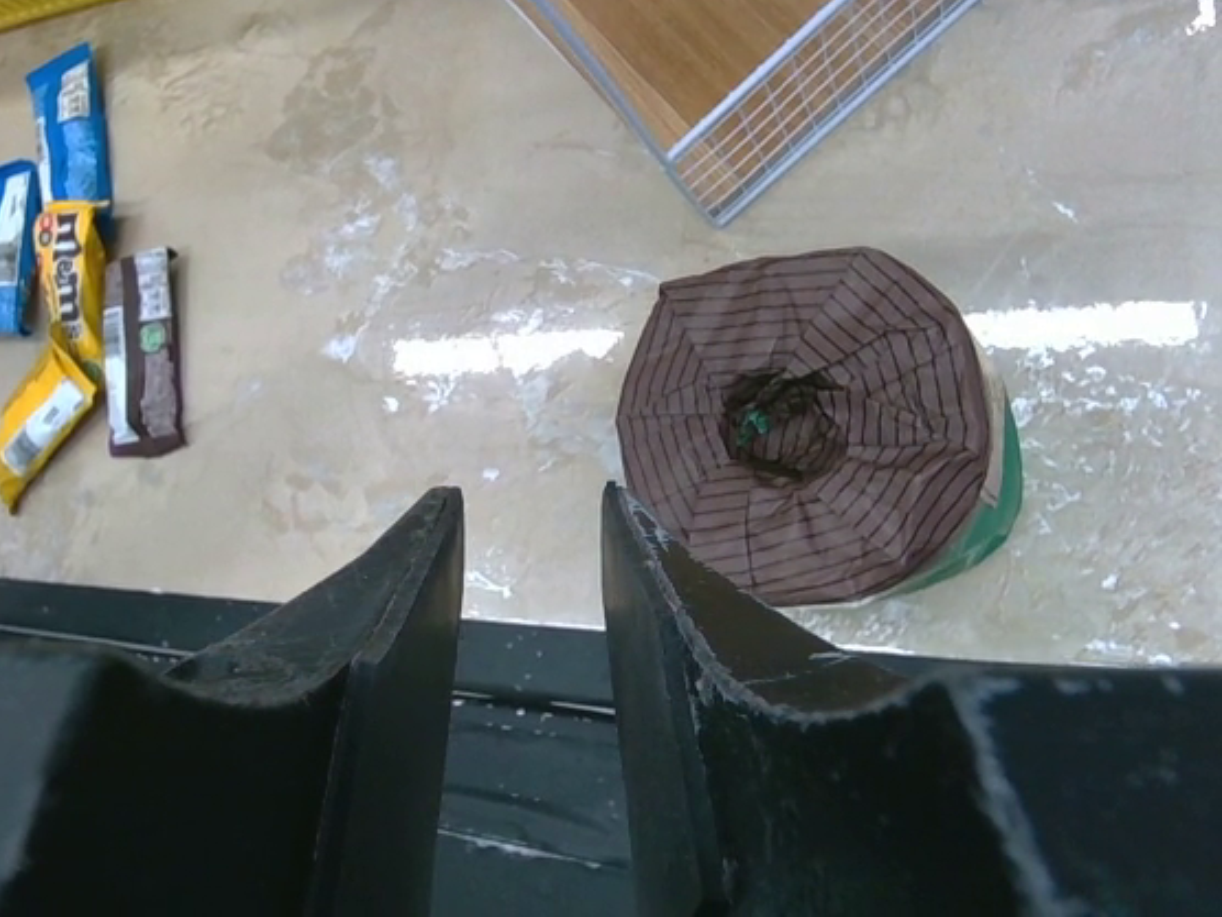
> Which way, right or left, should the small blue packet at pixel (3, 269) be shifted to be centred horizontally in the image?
right
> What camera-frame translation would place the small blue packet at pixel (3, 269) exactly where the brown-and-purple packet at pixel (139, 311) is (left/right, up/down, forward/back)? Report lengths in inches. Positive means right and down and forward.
[4.6, 1.3, -2.0]
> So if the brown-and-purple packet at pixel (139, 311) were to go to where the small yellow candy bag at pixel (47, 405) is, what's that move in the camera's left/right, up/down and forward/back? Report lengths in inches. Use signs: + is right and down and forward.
[-2.6, 2.3, 0.5]
